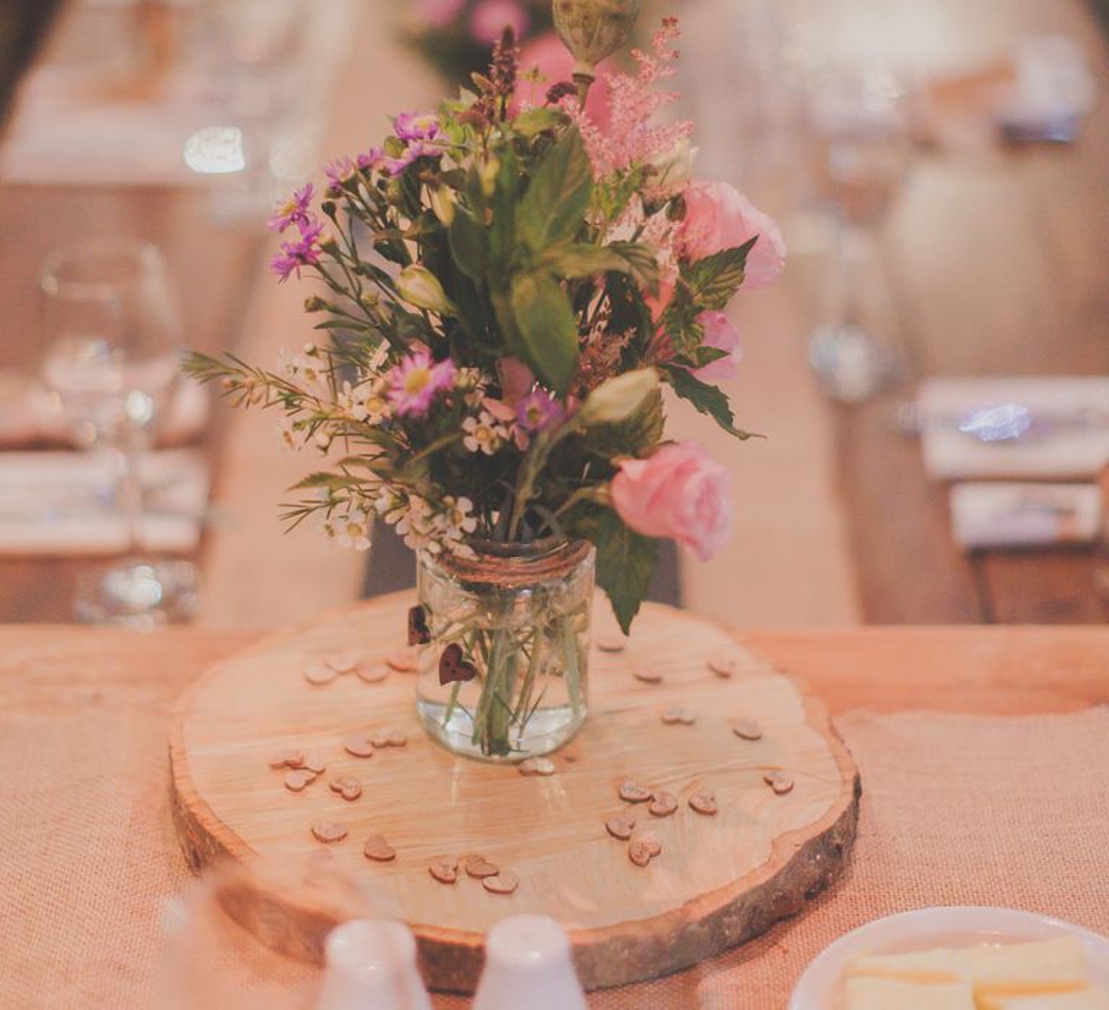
Which is nearer to us in this shot, the wine glass at 116,406 or the wooden tree slab at 517,808?
Of the wine glass at 116,406 and the wooden tree slab at 517,808, nearest the camera position is the wooden tree slab.
Checking: how far is the clear glass jar at 506,648 from my camera right now (centimeters)?
The clear glass jar at 506,648 appears at a camera distance of 104.1 centimeters.
I'm curious how long the wooden tree slab at 517,808 is. In centimeters, please.
At its longest, the wooden tree slab at 517,808 measures roughly 29.9 centimeters.
the clear glass jar at 506,648 how wide
In centimeters, please.
Measured across, the clear glass jar at 506,648 comes to 7.5 centimeters.
How long would a straight line from the white napkin at 1025,514 to the flower arrangement at 517,326 be (centimeters)?
Measured in 3D, the distance from the white napkin at 1025,514 to the flower arrangement at 517,326 is 56.8 centimeters.
